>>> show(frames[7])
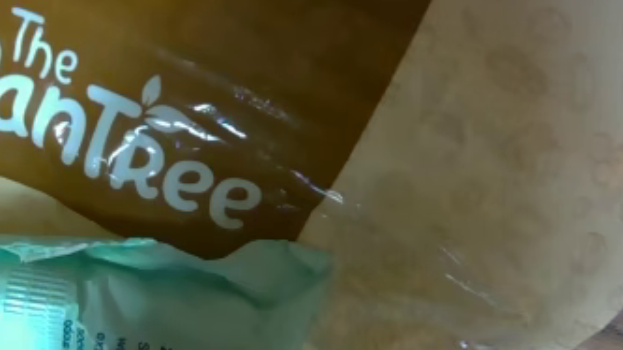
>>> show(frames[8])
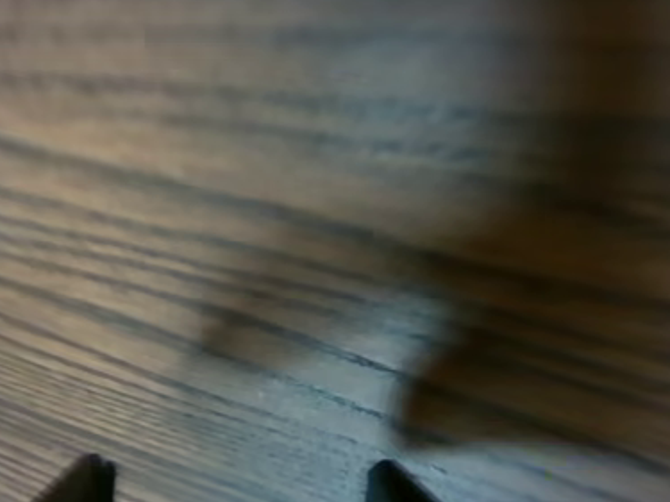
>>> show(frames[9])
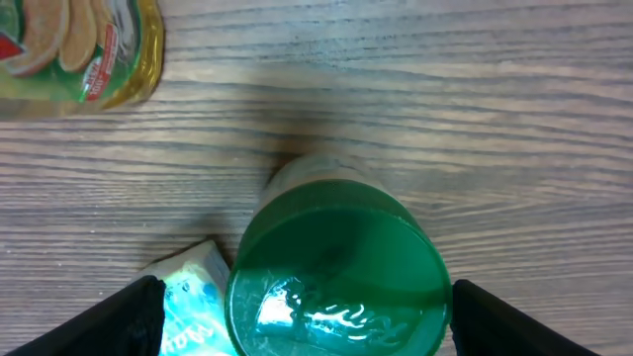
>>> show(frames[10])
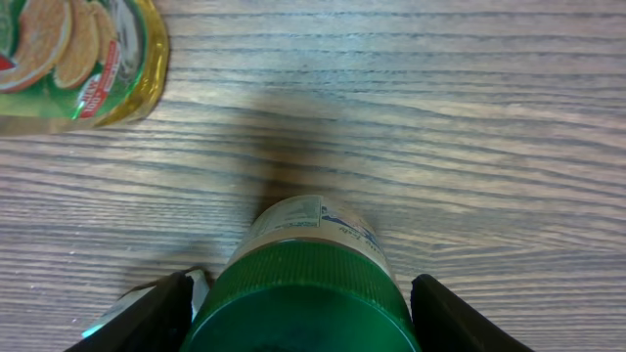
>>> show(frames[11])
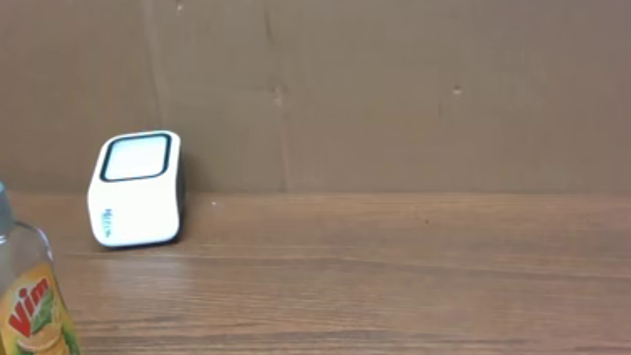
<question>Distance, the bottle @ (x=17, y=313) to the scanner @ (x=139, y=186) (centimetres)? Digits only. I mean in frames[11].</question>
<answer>26</answer>
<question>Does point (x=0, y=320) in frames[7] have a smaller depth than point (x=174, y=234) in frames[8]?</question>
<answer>Yes.</answer>
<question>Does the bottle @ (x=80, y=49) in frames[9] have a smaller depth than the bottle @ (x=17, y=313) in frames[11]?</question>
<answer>Yes.</answer>
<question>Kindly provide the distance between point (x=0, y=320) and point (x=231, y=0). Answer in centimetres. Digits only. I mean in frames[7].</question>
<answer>6</answer>
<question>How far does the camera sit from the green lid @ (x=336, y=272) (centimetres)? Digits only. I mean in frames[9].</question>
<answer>8</answer>
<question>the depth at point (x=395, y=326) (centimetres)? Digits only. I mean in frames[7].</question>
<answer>10</answer>
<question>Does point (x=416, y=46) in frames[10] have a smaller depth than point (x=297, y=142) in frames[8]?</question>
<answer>No.</answer>
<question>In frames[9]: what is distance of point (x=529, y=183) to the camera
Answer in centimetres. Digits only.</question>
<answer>17</answer>
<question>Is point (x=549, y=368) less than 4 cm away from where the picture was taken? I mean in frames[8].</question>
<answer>No.</answer>
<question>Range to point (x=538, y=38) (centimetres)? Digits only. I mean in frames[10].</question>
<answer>15</answer>
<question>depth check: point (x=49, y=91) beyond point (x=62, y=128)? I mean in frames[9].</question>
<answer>No.</answer>
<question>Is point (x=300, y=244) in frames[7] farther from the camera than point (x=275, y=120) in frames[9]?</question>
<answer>No.</answer>
